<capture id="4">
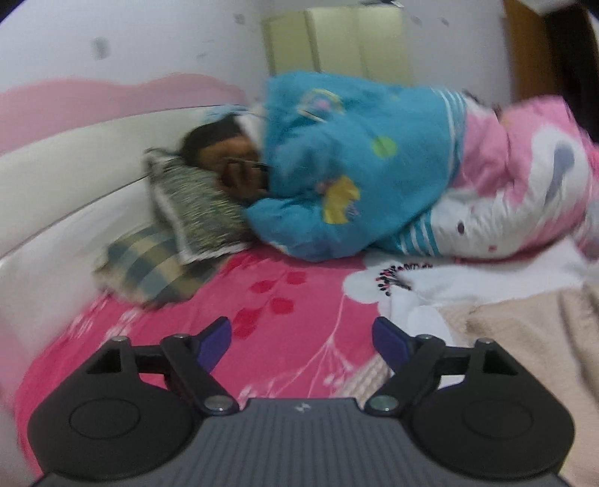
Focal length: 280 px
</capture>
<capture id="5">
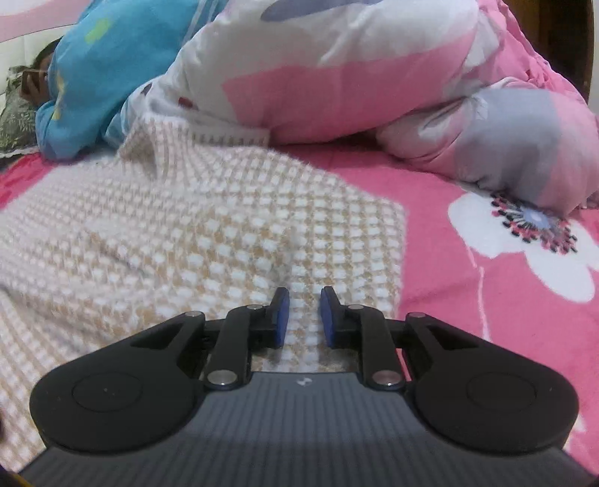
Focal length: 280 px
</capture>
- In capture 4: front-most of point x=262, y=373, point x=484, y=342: Point x=484, y=342
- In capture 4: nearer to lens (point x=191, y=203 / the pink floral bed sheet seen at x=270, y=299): The pink floral bed sheet seen at x=270, y=299
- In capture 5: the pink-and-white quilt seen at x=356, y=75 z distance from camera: 23.7 cm
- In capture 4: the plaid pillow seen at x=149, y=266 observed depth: 52.9 cm
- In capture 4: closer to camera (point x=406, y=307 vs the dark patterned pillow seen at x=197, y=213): Point x=406, y=307
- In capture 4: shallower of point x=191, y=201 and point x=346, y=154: Point x=346, y=154
